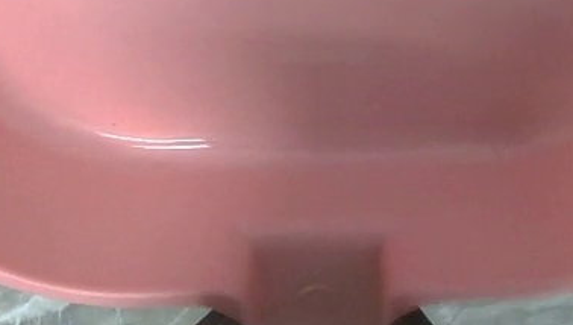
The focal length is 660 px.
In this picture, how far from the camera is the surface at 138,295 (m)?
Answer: Approximately 0.112m
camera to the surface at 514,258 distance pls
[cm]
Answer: Approximately 11.1cm
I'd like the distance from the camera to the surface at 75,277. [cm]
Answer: Approximately 11.1cm
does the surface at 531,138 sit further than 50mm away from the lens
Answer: Yes
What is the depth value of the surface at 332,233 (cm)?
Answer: Approximately 11.8cm
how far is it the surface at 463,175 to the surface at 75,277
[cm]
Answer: Approximately 7.1cm
